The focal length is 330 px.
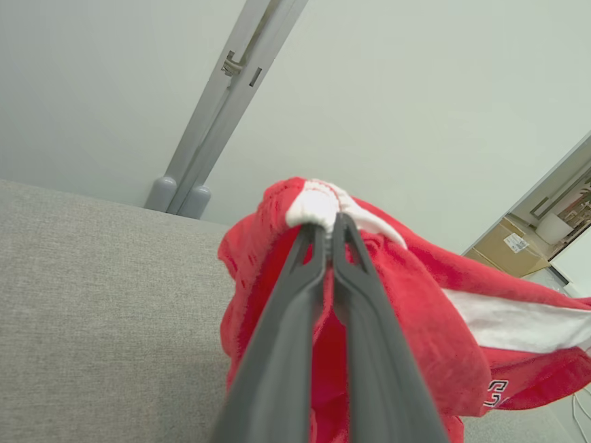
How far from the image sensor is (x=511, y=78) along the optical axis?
0.732 metres

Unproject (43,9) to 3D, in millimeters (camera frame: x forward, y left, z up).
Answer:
(428, 329, 278)

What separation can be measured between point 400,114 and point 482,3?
0.255m

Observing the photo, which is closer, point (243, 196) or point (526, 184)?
point (243, 196)

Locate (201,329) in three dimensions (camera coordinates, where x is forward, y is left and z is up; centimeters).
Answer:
(27.8, 7.5, -8.7)

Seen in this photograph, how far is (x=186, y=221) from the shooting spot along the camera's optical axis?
383 mm

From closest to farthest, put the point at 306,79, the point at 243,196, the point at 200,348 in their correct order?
the point at 200,348
the point at 306,79
the point at 243,196

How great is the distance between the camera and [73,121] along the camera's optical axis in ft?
1.745

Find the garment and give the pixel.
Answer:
(426, 325)

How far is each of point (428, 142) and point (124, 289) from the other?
0.736 meters

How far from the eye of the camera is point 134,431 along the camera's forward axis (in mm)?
203

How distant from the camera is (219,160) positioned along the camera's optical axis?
0.656 meters

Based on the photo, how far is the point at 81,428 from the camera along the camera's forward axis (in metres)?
0.192

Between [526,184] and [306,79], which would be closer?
[306,79]

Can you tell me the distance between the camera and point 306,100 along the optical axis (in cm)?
62.4

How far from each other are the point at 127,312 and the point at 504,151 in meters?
1.001

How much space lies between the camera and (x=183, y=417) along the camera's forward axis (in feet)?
0.728

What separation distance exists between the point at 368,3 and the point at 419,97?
0.238m
